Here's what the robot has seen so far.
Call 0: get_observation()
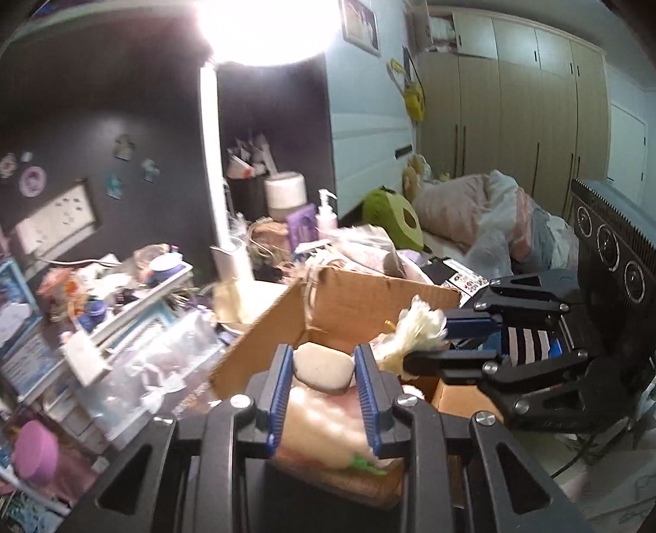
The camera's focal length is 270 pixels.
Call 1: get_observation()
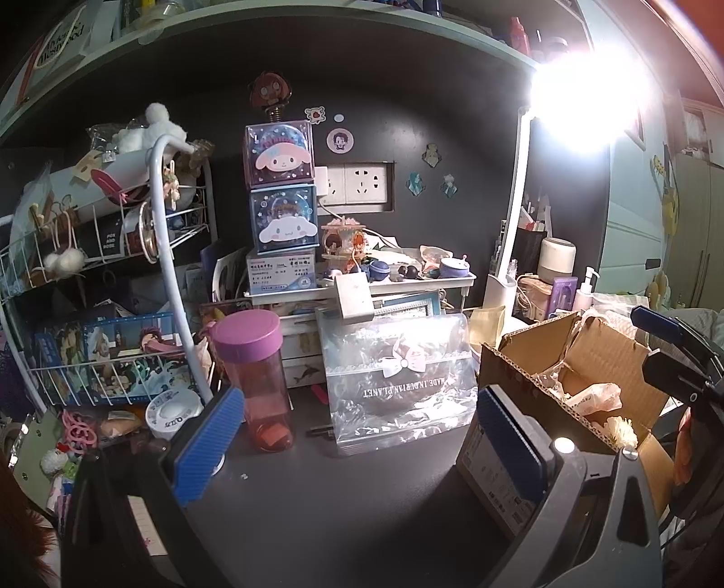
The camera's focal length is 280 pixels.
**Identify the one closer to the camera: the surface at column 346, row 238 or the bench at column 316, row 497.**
the bench at column 316, row 497

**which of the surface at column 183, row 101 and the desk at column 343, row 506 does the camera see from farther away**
the surface at column 183, row 101

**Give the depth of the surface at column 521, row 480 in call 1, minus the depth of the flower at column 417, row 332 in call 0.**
-7.9cm

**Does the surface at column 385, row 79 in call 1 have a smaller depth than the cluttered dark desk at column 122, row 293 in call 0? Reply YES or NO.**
NO

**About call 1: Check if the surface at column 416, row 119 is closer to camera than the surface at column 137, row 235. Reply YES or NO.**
NO

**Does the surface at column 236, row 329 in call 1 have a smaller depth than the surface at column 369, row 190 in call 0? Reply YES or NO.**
YES

